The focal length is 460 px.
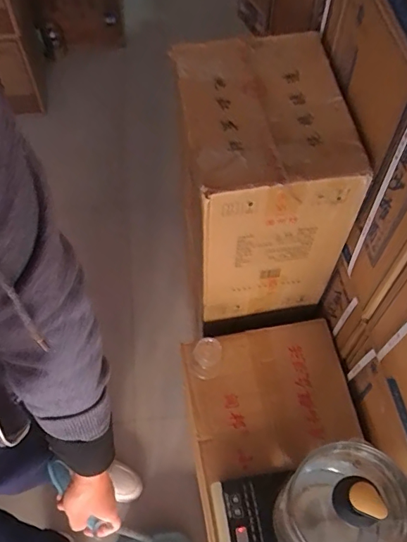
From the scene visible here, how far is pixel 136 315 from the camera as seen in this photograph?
58.81 inches

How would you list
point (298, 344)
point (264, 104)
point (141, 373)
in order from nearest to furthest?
point (264, 104)
point (298, 344)
point (141, 373)

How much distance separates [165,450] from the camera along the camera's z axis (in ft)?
3.91

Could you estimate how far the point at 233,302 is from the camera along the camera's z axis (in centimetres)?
82.9

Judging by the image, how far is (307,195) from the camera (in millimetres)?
637

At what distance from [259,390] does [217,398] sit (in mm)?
78

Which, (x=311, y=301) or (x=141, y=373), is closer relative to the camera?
(x=311, y=301)

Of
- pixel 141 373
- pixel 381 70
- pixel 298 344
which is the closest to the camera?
pixel 381 70

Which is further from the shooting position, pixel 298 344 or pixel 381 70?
pixel 298 344

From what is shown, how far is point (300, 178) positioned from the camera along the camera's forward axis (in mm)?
613

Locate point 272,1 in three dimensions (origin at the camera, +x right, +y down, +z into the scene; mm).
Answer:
(142, -526, 1056)

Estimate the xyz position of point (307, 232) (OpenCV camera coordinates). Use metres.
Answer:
(0.155, -0.049, 0.705)

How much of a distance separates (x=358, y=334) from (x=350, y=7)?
456mm

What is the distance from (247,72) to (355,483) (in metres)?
0.62

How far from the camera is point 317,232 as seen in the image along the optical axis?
707 millimetres

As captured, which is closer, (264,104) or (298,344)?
(264,104)

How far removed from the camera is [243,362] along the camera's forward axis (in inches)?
32.47

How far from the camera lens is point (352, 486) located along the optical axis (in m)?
0.48

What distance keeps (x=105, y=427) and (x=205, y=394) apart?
376 millimetres

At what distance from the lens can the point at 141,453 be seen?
120.0 centimetres

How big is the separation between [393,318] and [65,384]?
0.47 metres

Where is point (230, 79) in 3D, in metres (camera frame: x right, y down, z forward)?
(0.041, -0.270, 0.745)

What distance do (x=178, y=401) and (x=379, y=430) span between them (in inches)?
26.72
